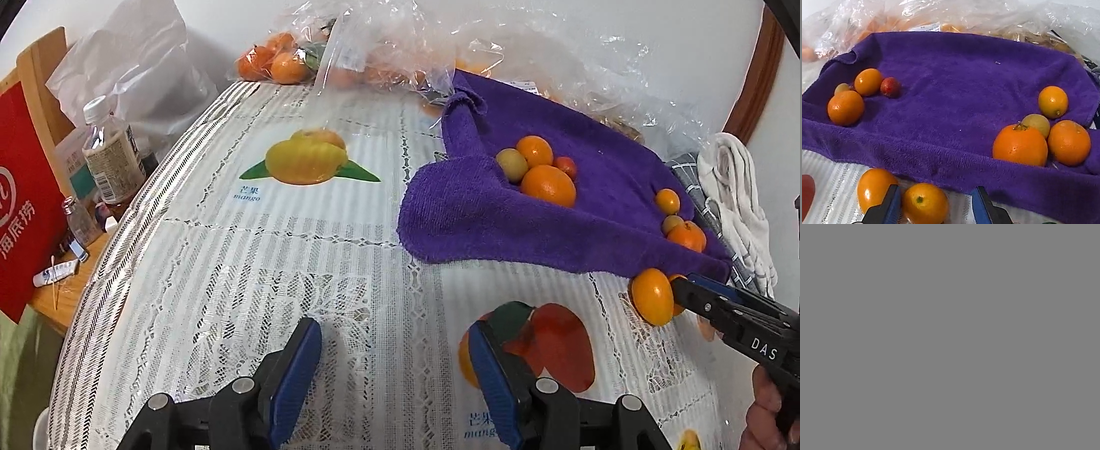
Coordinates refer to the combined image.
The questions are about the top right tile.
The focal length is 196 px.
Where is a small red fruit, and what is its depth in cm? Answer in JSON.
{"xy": [890, 86], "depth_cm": 20.2}
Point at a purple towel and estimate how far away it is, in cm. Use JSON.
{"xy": [948, 77], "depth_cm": 23.3}
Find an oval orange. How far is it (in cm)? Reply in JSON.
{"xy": [872, 188], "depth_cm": 12.2}
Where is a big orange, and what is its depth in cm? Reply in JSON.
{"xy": [1020, 145], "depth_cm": 12.4}
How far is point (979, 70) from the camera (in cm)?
23.9
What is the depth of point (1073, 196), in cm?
10.7
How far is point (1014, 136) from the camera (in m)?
0.128
